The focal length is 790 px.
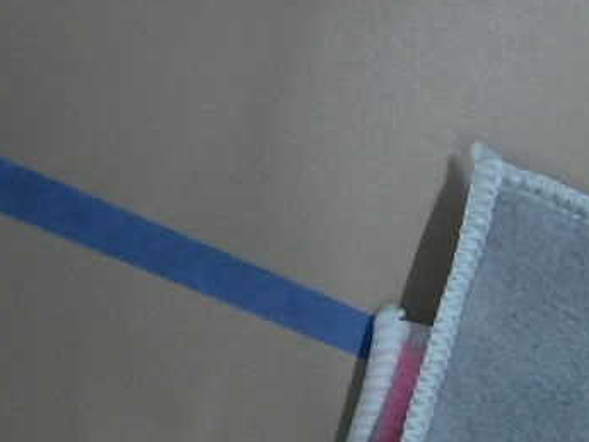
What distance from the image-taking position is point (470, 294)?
0.19 meters

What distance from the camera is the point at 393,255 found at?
0.608 feet

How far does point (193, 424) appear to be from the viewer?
0.549 feet

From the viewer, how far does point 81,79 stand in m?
0.17

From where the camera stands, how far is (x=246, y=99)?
0.18m

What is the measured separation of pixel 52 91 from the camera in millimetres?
163

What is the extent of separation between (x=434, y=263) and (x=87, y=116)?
85mm

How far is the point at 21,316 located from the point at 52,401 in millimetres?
18

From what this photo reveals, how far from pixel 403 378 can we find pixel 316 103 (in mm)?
66

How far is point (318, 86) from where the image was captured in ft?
0.59

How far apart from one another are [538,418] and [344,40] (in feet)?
0.34

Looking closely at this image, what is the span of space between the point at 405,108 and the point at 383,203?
0.076 feet

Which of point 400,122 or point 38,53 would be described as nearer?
point 38,53

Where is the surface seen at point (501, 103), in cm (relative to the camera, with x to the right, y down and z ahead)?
(5.1, -2.9, 19.7)

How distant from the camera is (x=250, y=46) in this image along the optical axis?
0.18 metres

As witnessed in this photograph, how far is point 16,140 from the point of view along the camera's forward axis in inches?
6.29

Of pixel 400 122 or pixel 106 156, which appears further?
pixel 400 122

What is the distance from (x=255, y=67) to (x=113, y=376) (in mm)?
73

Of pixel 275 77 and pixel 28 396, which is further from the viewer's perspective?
pixel 275 77

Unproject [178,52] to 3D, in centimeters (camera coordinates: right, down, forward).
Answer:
(-2.4, -3.5, 17.2)

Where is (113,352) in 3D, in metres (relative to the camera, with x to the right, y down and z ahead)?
(-0.037, 0.027, 0.163)
